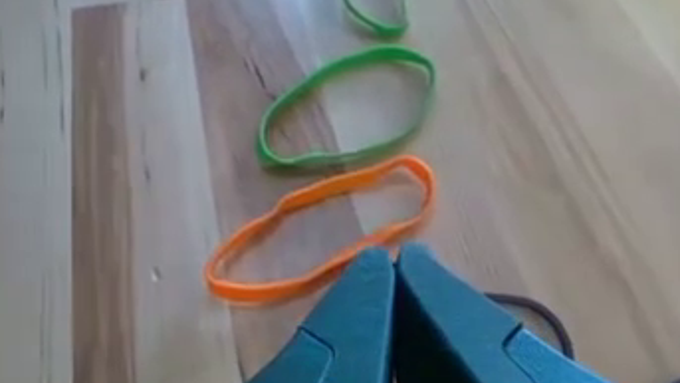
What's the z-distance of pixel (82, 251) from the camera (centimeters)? About 19.3 centimeters from the camera.
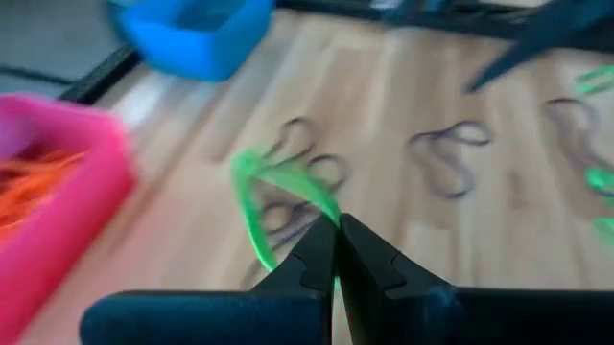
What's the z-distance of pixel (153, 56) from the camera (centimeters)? About 37.7 centimeters from the camera.
